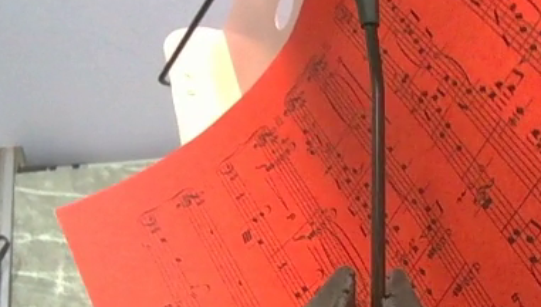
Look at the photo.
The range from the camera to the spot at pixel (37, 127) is 93 centimeters.
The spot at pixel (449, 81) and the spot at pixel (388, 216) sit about 5 centimeters from each other.
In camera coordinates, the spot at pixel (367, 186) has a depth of 20 centimeters.
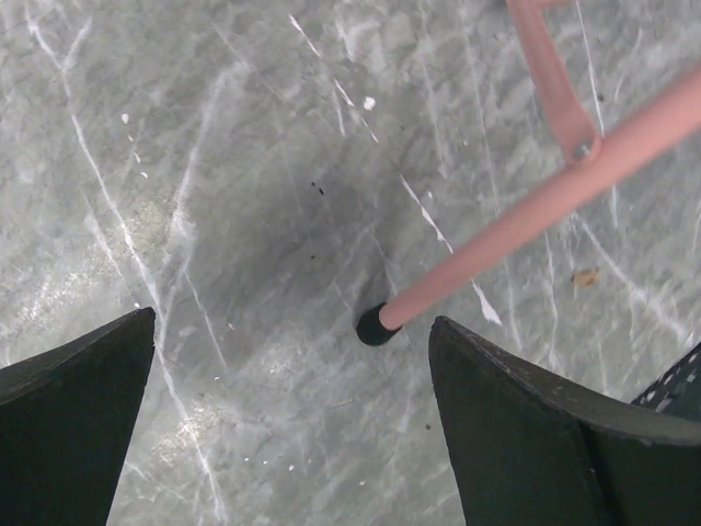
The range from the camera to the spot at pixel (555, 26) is 29 centimeters.
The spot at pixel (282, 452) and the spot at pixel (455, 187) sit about 18 centimeters from each other.
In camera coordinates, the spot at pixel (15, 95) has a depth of 21 centimeters.
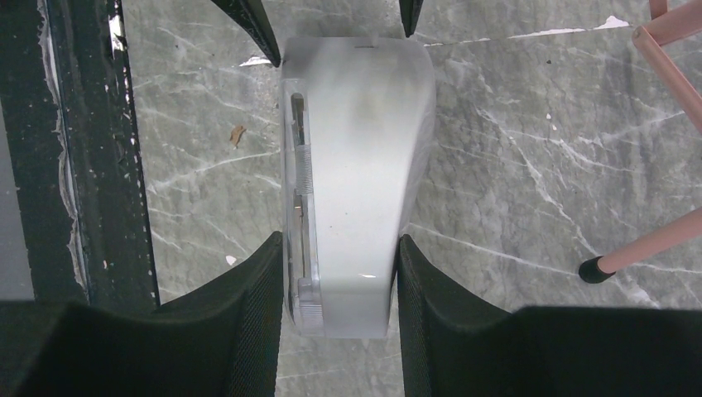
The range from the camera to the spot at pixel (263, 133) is 32 centimeters.
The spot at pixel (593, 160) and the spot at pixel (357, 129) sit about 24 centimeters from each other.
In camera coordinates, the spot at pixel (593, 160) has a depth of 30 centimeters.
